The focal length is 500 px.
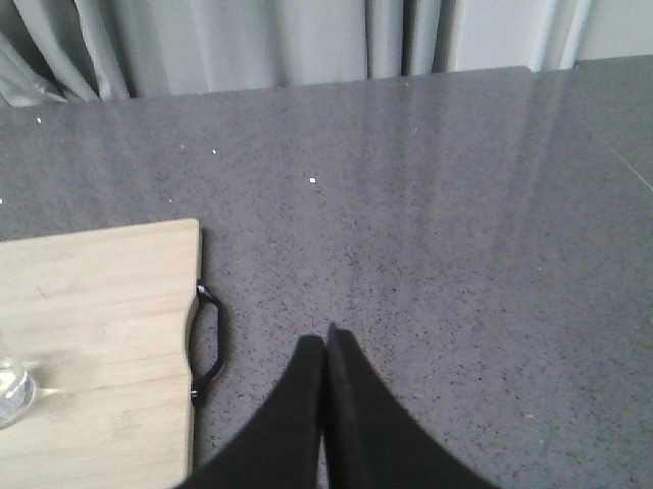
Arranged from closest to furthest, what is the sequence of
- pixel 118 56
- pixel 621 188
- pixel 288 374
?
pixel 288 374 < pixel 621 188 < pixel 118 56

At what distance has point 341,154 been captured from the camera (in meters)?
0.59

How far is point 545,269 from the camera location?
441mm

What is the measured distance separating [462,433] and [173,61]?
62.0 cm

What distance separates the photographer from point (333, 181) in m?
0.55

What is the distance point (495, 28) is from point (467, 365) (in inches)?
21.04

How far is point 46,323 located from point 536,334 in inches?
14.94

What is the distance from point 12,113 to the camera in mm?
692

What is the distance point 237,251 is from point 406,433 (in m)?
0.41

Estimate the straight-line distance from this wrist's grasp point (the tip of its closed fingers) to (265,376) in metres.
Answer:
0.27

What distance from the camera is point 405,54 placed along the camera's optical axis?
2.427 feet

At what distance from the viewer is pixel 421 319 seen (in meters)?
0.40

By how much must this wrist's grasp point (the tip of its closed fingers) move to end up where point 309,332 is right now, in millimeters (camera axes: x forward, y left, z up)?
(280, 17, -47)

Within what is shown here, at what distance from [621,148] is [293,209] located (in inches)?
15.14

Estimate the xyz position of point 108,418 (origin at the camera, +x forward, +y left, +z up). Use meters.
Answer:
(0.329, 0.145, -0.121)

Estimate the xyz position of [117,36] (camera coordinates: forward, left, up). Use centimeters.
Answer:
(68.0, 28.6, 26.7)

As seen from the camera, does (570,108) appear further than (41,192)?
Yes

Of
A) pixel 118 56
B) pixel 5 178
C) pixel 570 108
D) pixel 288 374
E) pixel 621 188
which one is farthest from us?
pixel 118 56

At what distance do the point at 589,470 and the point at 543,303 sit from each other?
0.442ft

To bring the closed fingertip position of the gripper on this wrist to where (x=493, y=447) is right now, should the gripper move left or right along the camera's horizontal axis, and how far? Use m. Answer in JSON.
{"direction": "right", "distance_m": 0.105}

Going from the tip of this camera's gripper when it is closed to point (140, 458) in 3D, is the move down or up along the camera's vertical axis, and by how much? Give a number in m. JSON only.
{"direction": "down", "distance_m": 0.106}

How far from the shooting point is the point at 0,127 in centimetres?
66.3

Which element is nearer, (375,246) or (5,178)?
(375,246)

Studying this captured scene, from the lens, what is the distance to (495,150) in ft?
1.92

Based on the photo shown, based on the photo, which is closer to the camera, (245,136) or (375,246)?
(375,246)

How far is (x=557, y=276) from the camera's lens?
1.424ft

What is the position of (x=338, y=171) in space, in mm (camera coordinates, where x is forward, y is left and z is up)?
(564, -9, 70)
